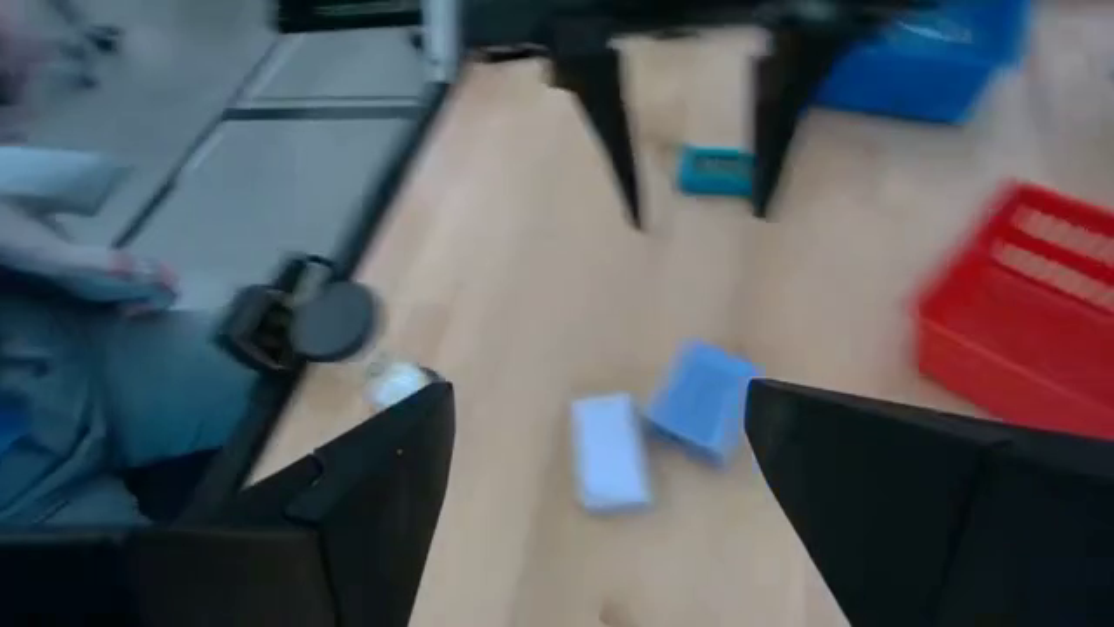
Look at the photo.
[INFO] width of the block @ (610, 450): 4 cm
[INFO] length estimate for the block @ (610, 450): 6 cm
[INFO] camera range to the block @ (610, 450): 31 cm
